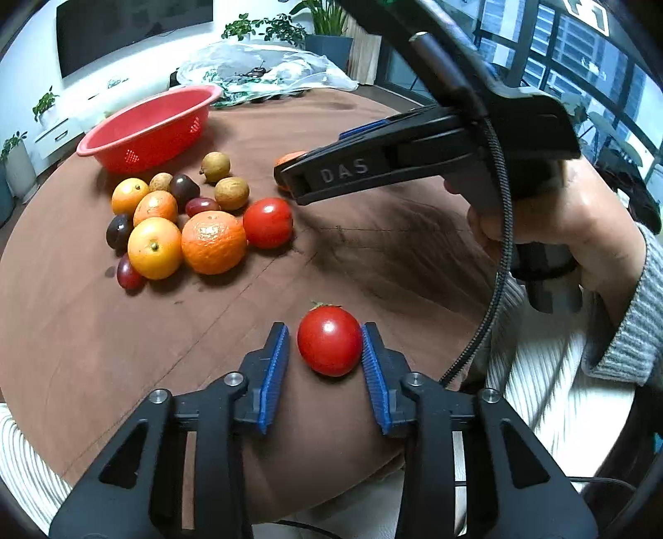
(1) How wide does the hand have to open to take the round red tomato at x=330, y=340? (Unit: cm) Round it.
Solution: 3 cm
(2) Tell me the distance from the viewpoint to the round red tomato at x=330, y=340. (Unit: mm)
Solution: 103 mm
